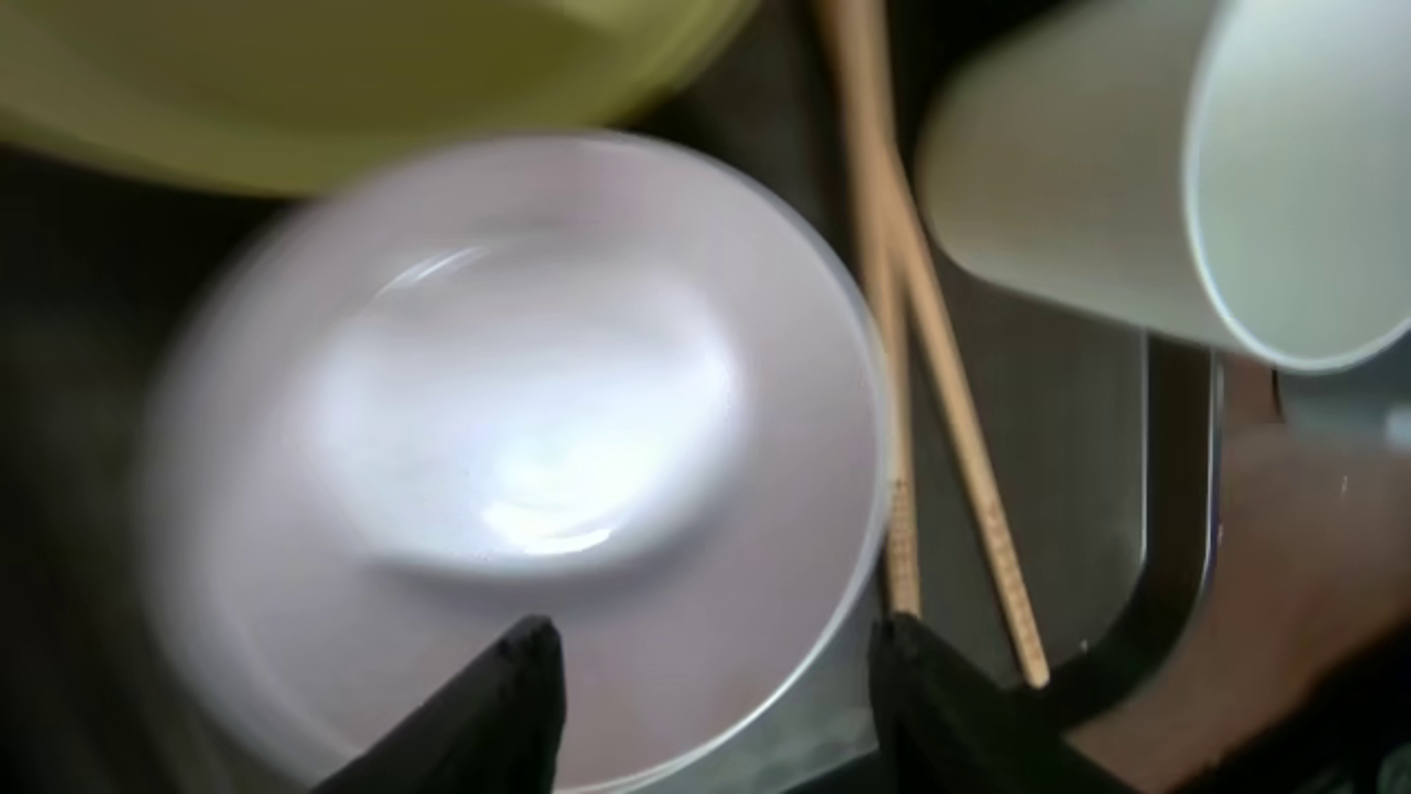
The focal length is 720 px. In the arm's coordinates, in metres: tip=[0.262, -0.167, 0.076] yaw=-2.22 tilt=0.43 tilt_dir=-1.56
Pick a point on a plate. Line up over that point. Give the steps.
Plate: at (521, 404)
Spot straight below the gripper: (595, 484)
Gap right in the image ≈ -0.016 m
Gap up in the image ≈ 0.019 m
Image right, in the arm's axes = (cos(yaw), sin(yaw)) = (cos(-2.22), sin(-2.22)) = (-0.605, -0.797)
Image up, in the arm's axes = (-sin(yaw), cos(yaw)) = (0.797, -0.605)
Move = gap right × image right + gap up × image up = -0.016 × (-0.605, -0.797) + 0.019 × (0.797, -0.605) = (0.025, 0.001) m
Target = tip + move = (0.262, -0.167) + (0.025, 0.001) = (0.287, -0.166) m
Distance to move = √(0.025² + 0.001²) = 0.025 m
Lined up already (within 0.02 m)? 0.025 ≥ 0.02, so no
